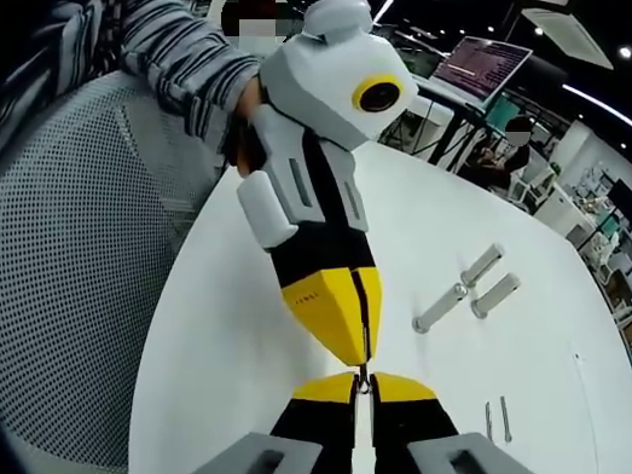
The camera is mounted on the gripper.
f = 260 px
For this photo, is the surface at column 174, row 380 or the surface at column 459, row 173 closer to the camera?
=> the surface at column 174, row 380
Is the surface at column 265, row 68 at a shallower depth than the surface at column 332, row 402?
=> no
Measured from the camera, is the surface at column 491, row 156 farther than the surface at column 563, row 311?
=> yes
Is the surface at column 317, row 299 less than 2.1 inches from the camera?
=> no
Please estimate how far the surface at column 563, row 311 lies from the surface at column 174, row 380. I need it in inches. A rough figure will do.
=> 23 inches
